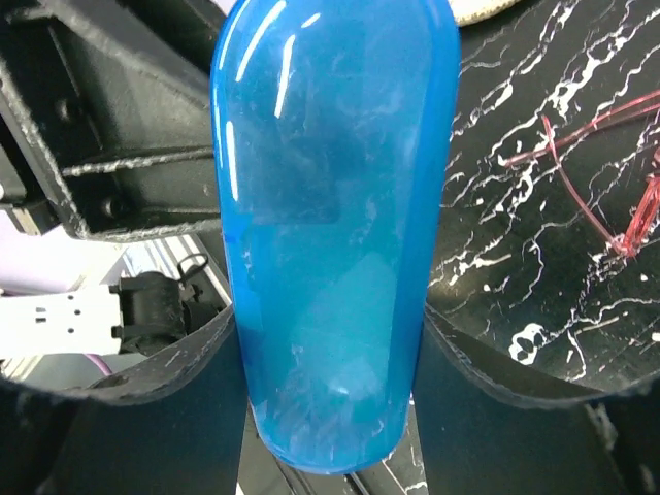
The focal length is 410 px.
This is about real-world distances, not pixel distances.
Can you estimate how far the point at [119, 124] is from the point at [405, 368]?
Roughly 11.1 cm.
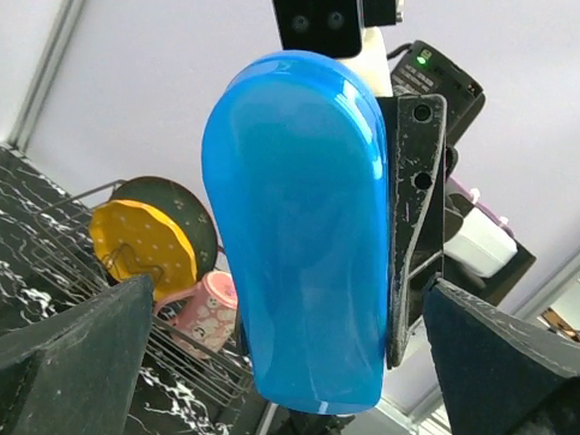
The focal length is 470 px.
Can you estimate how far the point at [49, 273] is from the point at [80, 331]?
Roughly 72.3 cm.
